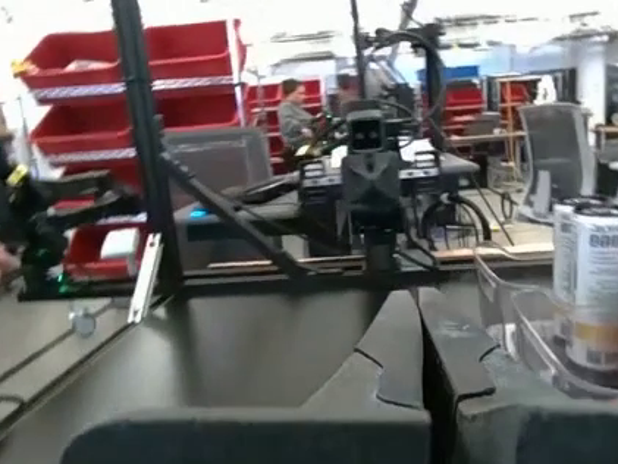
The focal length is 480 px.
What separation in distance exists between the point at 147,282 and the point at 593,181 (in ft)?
7.79

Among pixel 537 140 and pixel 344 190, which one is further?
pixel 537 140

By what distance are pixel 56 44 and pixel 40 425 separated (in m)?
3.01

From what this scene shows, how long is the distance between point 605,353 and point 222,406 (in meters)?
0.38

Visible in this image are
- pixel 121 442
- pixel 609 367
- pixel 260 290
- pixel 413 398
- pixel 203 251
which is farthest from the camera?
pixel 203 251

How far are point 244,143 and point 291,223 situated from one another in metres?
1.23

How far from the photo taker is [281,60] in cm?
459.0

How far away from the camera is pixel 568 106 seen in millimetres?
2460

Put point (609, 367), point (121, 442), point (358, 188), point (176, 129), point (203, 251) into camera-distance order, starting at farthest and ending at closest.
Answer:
point (176, 129), point (203, 251), point (358, 188), point (609, 367), point (121, 442)

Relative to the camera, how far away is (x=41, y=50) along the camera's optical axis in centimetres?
290.7

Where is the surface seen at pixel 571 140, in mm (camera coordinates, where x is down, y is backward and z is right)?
(-499, -2438, 1425)

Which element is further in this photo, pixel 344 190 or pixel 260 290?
pixel 260 290

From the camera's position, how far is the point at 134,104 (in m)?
0.78

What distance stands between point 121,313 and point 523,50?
18.036 feet

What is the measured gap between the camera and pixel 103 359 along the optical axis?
62.5 cm

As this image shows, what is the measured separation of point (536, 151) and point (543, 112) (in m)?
0.23

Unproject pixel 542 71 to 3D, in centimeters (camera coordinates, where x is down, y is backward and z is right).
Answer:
(-179.8, -504.4, 260.4)

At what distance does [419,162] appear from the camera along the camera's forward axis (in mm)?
608

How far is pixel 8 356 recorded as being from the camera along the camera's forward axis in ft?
9.23

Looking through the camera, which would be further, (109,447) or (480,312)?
(480,312)

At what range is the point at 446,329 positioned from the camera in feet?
0.27

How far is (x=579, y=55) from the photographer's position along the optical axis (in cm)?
487.8

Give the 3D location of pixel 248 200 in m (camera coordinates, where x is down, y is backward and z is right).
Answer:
(-0.085, -1.297, -0.157)
